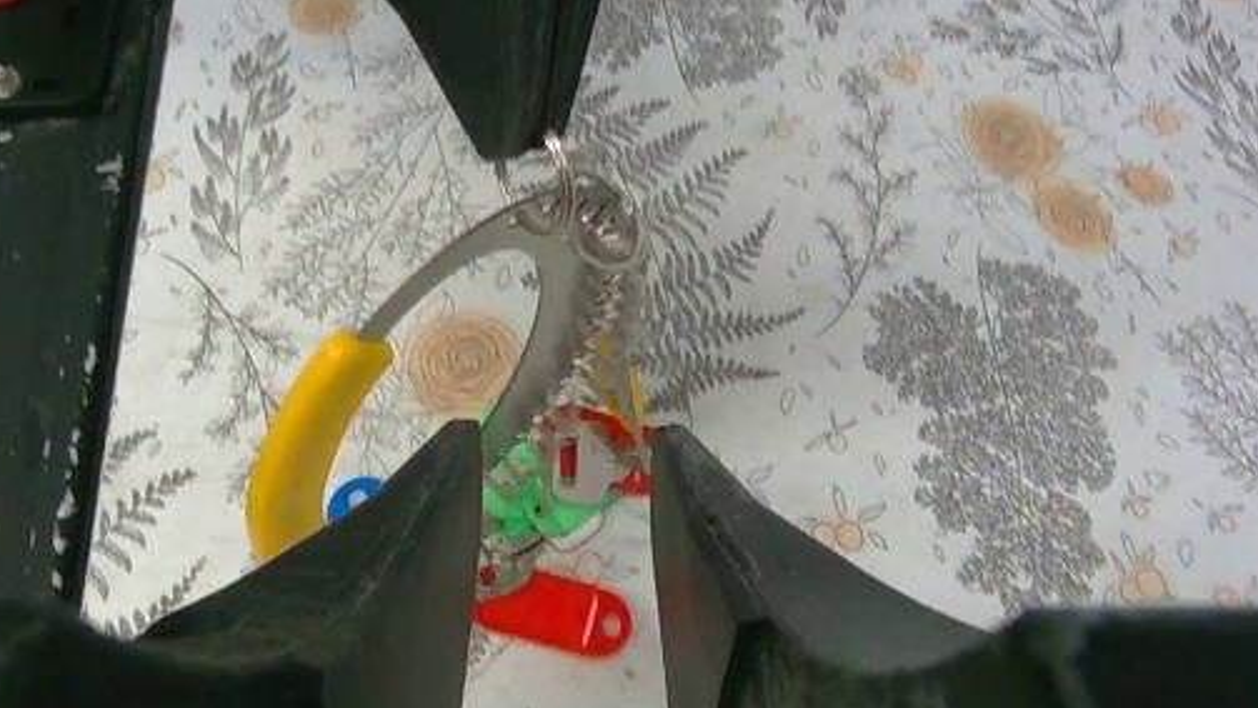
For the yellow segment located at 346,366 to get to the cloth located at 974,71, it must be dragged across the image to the right.
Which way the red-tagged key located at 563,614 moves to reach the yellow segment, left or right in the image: left.
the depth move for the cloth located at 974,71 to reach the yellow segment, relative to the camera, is closer
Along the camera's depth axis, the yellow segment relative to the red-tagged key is closer.
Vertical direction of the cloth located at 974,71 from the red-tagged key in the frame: up
